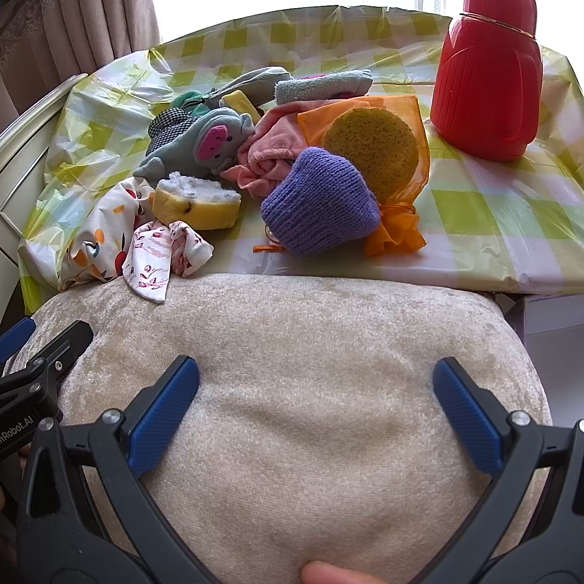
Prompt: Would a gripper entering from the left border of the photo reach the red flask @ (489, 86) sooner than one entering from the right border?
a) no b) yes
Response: a

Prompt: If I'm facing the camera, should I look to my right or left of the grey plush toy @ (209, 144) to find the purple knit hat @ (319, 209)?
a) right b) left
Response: b

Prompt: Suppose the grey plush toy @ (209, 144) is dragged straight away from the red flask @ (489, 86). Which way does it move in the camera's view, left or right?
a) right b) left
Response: b

